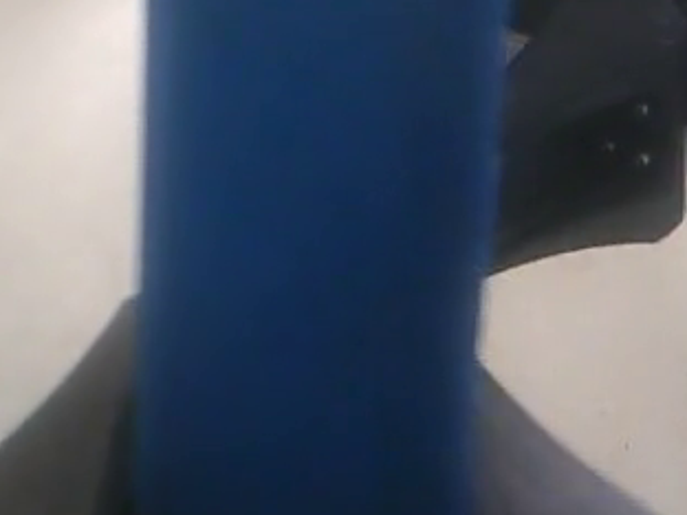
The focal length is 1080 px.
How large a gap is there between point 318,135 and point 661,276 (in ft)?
1.715

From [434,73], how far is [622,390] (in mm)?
439

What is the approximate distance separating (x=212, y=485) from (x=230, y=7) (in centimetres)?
3.3

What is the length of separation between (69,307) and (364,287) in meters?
0.231

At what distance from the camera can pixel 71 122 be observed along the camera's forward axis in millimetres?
316

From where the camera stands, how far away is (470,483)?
81mm

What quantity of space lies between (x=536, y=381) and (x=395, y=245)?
1.236ft

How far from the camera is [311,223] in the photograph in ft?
0.223

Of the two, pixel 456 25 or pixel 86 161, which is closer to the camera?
pixel 456 25

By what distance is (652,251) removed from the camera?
56.9 cm

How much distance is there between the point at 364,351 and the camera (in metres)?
0.070

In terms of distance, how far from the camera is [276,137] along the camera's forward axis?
6.6 centimetres

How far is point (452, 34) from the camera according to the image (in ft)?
0.214

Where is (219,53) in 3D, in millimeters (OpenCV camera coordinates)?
(-8, -12, 65)

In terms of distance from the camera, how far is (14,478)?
7.6 cm

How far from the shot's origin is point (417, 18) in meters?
0.064

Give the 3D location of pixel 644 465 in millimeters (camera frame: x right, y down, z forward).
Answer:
(124, 85, 471)

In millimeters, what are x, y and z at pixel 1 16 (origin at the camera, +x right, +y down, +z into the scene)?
(-102, -72, 315)

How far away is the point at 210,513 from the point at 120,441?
0.040ft
